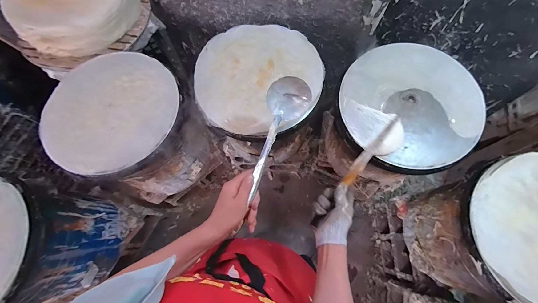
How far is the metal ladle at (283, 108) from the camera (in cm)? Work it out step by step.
Opposite edges: (311, 92), (247, 200)
Actual size ≈ 26.3 cm
Size in the image = √((311 − 247)² + (200 − 92)²) = 126 px
Focal length ≈ 240 px
Distance = focal length × actual size / size in the image = 240 × 26.3 / 126 = 50.1 cm
